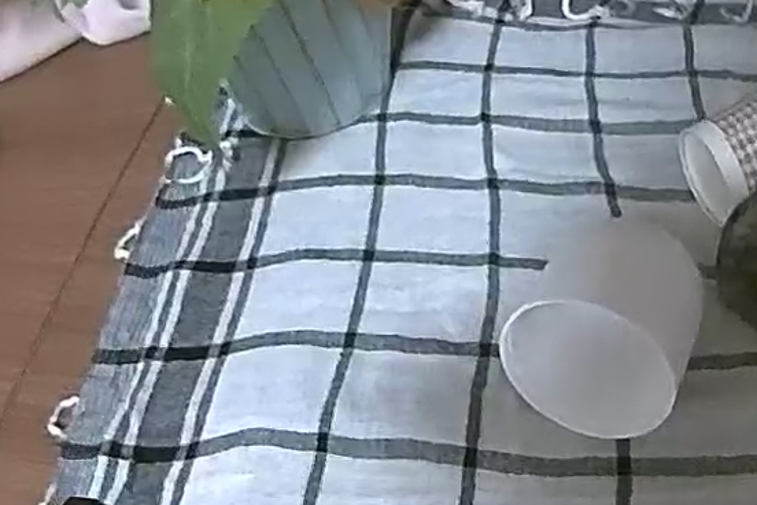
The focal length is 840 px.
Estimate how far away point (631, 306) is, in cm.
29.2
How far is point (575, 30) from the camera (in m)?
0.528
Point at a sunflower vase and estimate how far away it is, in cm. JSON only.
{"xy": [313, 66], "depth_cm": 44.3}
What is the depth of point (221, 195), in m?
0.456
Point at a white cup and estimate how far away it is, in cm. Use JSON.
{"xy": [602, 332], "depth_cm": 29.6}
